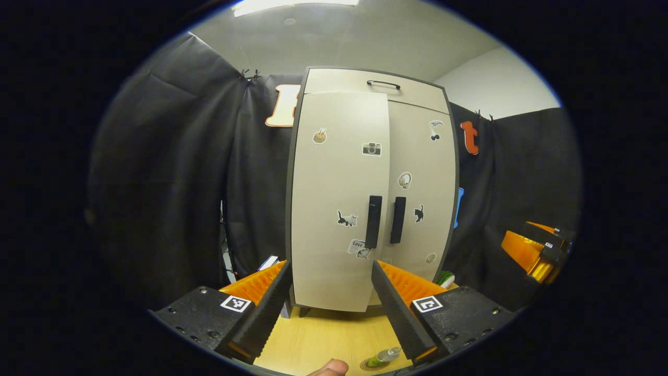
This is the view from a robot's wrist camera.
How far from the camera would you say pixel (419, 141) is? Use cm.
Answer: ~39.5 cm
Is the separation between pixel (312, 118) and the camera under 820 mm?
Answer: yes
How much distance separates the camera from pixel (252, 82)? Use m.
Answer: ~0.691 m
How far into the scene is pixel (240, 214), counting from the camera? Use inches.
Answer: ~28.3 in
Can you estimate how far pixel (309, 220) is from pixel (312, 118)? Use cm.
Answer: ~29.1 cm
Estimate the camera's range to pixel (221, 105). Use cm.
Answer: ~53.7 cm
